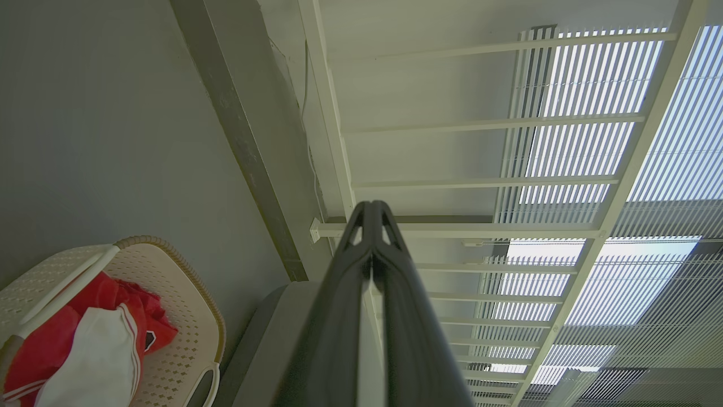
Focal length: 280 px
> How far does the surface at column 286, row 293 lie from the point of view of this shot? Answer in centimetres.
The camera is 74.8 centimetres from the surface at column 286, row 293.
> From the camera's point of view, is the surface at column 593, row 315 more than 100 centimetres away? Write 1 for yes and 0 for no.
1
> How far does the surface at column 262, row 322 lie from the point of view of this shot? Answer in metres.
0.692 metres.
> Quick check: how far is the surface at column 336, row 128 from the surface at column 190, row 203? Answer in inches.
16.2 inches
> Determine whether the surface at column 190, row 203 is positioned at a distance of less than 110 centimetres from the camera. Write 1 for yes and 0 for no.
1
